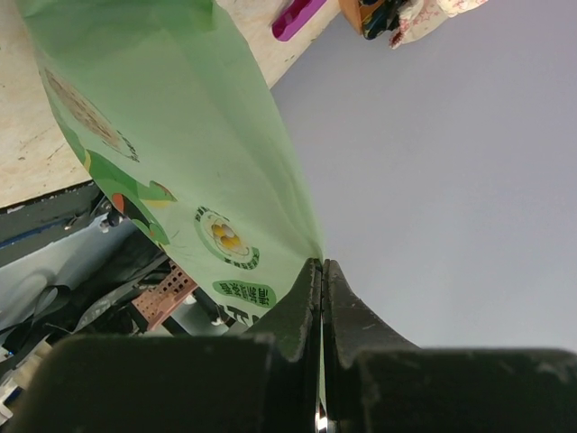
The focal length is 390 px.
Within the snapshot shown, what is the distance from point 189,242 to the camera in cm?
21.2

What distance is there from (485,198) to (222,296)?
0.69 metres

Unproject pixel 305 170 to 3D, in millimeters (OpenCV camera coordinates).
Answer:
(39, -102, 861)

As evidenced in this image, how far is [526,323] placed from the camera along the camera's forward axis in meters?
0.80

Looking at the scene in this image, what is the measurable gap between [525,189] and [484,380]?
2.705 feet

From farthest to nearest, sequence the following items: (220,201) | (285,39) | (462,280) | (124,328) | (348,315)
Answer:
(124,328)
(462,280)
(285,39)
(220,201)
(348,315)

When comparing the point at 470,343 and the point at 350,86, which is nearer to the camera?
the point at 350,86

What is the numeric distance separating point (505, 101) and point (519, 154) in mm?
105

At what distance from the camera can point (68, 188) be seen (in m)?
0.45

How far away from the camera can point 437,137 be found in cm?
75.0

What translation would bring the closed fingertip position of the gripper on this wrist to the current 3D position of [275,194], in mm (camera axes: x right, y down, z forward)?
(-18, -28, 11)

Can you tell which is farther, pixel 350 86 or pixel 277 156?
pixel 350 86

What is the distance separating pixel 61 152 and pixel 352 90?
56.0 cm

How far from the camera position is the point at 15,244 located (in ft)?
1.47

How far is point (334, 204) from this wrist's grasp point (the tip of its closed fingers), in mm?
722

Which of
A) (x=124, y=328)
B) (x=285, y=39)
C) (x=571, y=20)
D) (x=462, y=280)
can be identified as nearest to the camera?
(x=285, y=39)

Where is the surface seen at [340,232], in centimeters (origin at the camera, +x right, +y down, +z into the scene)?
(11.9, 3.6, 87.9)

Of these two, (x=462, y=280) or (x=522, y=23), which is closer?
(x=522, y=23)

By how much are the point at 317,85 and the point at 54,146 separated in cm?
55.2

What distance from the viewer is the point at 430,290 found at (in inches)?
33.44

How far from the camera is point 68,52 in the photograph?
0.20 meters

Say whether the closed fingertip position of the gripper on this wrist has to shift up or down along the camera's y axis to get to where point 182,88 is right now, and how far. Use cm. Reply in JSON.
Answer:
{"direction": "up", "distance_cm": 7.4}

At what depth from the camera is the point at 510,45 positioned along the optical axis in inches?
26.08

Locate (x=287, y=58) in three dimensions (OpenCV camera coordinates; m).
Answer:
(-0.001, -0.265, 0.654)

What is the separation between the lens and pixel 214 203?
0.18m

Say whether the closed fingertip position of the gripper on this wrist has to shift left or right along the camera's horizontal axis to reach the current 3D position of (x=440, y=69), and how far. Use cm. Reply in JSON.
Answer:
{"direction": "right", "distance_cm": 27.5}

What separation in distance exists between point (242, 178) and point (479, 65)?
694mm
